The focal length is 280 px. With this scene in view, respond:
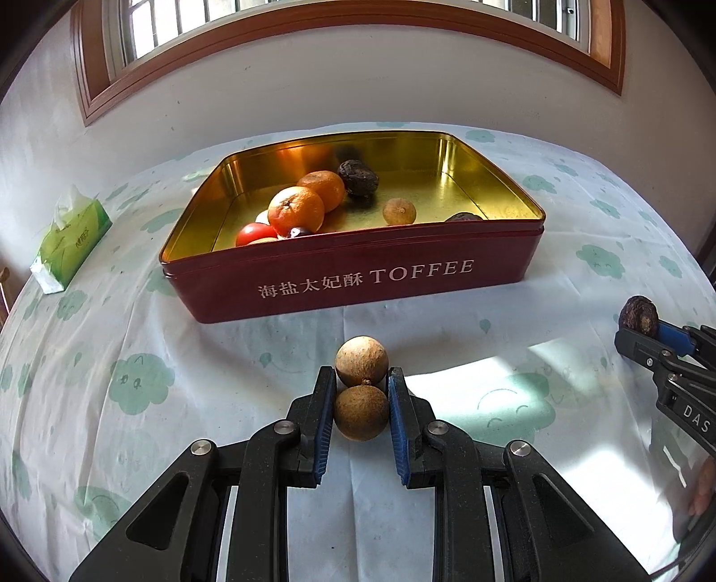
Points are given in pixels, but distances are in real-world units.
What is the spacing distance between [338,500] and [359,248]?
116mm

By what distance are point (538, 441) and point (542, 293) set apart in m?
0.10

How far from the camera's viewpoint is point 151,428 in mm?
110

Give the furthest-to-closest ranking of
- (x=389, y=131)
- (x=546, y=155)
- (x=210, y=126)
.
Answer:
1. (x=210, y=126)
2. (x=546, y=155)
3. (x=389, y=131)

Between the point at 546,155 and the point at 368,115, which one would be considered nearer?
the point at 546,155

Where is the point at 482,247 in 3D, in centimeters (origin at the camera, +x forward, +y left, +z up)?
(14.1, -6.8, 3.1)

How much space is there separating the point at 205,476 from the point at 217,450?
0.01 m

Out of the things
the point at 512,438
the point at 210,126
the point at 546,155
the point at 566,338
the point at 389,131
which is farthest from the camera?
the point at 210,126

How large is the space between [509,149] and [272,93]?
1.623 ft

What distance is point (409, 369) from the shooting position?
0.439 feet

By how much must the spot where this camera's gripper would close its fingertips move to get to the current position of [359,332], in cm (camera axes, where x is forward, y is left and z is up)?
(1.8, 0.0, 1.9)

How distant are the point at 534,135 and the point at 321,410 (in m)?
0.77

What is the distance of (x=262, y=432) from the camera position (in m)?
0.07

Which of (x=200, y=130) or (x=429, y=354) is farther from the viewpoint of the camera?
(x=200, y=130)

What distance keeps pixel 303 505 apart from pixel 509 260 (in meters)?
0.17

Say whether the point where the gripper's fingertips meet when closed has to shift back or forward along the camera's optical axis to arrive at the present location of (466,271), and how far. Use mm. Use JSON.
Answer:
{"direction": "forward", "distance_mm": 23}

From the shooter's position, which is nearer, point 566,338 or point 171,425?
point 171,425

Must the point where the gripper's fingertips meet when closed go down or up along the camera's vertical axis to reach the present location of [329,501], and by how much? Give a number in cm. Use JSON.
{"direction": "down", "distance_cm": 4.9}

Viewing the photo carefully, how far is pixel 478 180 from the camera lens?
0.696ft

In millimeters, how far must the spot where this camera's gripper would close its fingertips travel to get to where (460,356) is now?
54

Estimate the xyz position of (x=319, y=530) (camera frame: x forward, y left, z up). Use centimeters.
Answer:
(8.5, 1.7, -9.5)

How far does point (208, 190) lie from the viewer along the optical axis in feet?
0.63

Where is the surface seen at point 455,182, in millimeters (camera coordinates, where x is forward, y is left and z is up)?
(260, -101, 128)

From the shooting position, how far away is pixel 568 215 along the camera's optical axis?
0.23m

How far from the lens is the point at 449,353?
0.14 m

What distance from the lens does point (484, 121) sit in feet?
1.63

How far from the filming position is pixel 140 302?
0.17 meters
